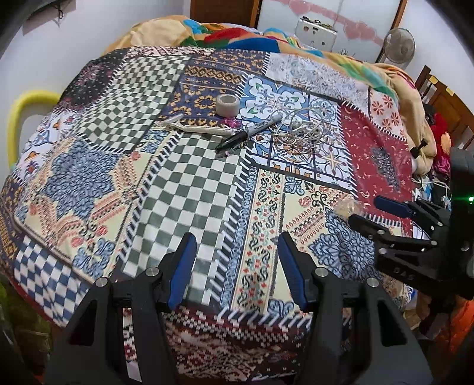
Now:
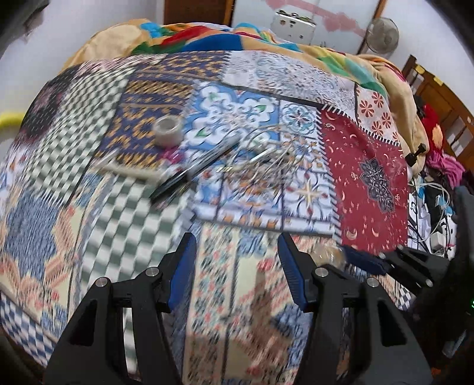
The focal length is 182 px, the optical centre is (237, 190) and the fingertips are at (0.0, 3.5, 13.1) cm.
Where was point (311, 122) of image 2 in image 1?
[333, 113]
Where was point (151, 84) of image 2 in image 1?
[207, 71]
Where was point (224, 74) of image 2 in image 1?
[265, 70]
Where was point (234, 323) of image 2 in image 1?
[282, 245]
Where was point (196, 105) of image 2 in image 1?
[245, 91]
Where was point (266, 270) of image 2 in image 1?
[305, 205]
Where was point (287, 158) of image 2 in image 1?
[316, 133]
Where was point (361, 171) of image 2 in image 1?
[372, 154]
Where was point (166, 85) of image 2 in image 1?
[220, 72]
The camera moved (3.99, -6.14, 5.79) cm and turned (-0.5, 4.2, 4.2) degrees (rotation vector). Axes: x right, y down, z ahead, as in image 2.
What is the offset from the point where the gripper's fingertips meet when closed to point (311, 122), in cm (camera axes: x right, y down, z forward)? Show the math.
Same point in image 1: (333, 113)
Lens distortion: too large to triangulate
Depth: about 26.1 cm
Right of the camera: about 11.9 cm
Down from the camera: about -11.0 cm
From the fingertips = (right, down, depth) - fingertips = (11.9, -11.0, 26.1) - (0.0, 3.5, 13.1) = (11.9, -14.5, 13.0) cm
Would the fingertips close on that exact spot? no
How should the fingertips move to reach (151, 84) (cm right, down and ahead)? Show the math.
Same point in image 1: (207, 71)
Lens distortion: too large to triangulate
Depth: about 23.3 cm
Right of the camera: about -13.8 cm
Down from the camera: about -17.1 cm
From the fingertips = (right, down, depth) - fingertips = (-13.8, -17.1, 23.3) - (0.0, 3.5, 13.1) = (-13.8, -20.6, 10.2) cm
Would the fingertips close on that exact spot? no
